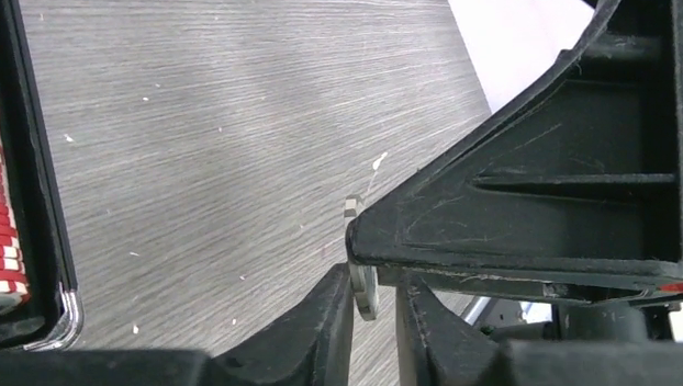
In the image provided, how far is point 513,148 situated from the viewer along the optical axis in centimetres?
12.6

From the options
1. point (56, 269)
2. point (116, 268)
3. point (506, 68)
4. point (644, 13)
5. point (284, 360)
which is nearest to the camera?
point (284, 360)

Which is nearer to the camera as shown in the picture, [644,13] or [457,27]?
[644,13]

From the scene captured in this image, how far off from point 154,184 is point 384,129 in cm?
21.5

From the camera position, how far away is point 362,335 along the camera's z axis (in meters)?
0.310

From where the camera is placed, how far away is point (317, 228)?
308 millimetres

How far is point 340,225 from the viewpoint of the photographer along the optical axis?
32.6 cm

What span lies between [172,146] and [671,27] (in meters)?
0.216

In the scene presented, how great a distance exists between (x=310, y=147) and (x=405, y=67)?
183 mm

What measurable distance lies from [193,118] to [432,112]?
10.89 inches

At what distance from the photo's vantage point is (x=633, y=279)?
10.3cm

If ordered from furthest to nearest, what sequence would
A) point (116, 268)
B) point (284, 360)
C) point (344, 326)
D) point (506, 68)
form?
point (506, 68), point (116, 268), point (344, 326), point (284, 360)

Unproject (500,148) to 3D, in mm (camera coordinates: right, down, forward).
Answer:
(43, -12, 127)

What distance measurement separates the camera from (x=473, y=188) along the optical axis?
0.125m

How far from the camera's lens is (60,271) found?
162mm

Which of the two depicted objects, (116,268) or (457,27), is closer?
(116,268)

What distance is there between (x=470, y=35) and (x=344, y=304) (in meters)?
0.572

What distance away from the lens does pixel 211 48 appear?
28.8 cm

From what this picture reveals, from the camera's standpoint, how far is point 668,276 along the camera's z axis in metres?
0.097

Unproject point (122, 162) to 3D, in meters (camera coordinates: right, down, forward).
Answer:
(-0.100, -0.014, 0.228)

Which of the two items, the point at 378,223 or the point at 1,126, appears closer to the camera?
the point at 378,223

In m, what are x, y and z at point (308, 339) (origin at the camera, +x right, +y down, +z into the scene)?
(-0.006, 0.027, 0.086)

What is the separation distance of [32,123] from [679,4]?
0.657 feet
